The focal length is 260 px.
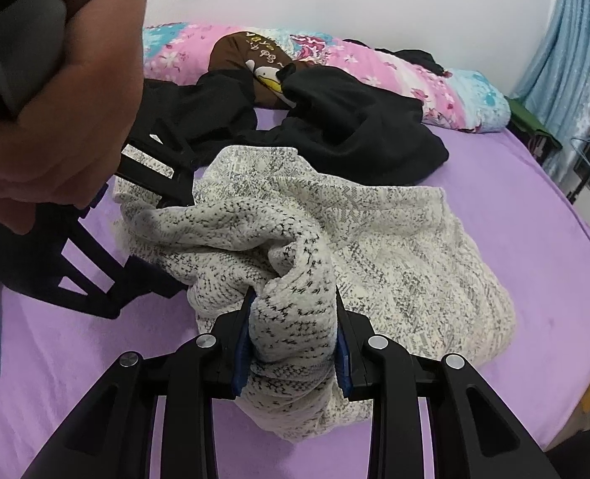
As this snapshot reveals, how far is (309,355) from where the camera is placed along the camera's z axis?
8.8 cm

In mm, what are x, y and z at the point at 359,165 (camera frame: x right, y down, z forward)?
(123, -139, 470)

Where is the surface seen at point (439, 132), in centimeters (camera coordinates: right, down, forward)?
(53.5, -39.5, 80.0)

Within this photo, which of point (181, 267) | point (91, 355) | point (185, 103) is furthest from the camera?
point (185, 103)

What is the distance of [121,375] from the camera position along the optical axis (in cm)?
5.8

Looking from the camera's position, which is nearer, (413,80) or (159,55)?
(159,55)

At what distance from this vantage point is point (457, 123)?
84.0cm

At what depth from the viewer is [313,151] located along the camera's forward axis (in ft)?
1.45

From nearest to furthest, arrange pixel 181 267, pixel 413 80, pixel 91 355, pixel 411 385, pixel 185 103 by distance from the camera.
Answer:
pixel 411 385, pixel 181 267, pixel 91 355, pixel 185 103, pixel 413 80

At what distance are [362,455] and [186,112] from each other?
2.012 ft

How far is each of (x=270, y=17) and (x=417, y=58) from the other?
69.6 cm

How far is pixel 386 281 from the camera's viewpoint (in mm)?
250

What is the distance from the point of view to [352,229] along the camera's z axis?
0.27 metres

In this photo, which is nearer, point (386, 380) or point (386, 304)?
point (386, 380)

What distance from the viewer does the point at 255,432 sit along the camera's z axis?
22.0 centimetres

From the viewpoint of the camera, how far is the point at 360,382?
2.68 inches

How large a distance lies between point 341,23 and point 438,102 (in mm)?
559

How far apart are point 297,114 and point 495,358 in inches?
24.17

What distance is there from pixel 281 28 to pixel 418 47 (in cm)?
69.8

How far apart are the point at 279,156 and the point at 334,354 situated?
0.995 feet

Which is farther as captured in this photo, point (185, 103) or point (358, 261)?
point (185, 103)

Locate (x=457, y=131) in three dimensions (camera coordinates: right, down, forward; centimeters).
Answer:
(67.0, -43.8, 85.0)

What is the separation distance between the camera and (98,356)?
22.2 cm
